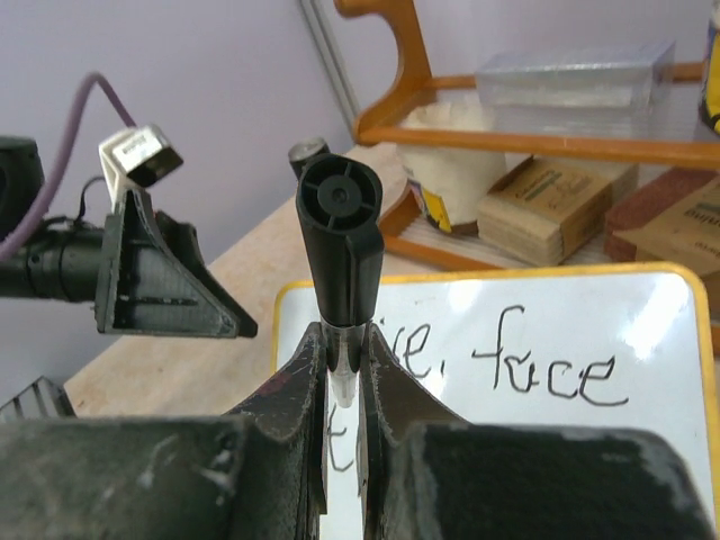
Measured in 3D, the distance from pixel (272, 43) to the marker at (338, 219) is 31.9 in.
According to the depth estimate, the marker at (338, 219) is 3.1 in from the camera.
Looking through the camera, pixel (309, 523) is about 3.5 in away.
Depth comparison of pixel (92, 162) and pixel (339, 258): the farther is pixel (92, 162).
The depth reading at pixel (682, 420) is 9.3 in.
